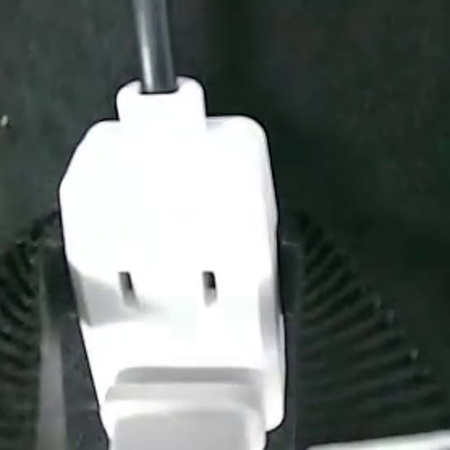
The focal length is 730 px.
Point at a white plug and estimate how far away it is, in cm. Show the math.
Pixel: (165, 190)
Edge pixels: (80, 315), (277, 297)
Apparent span = sqrt((277 - 80)^2 + (315 - 297)^2) = 198 px
Real span ≈ 2.9 cm
Depth = focal length * real span / apparent span = 730 * 2.9 / 198 = 10.7 cm
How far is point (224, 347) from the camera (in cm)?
10.9
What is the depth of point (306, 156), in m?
0.13
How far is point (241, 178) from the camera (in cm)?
10.0
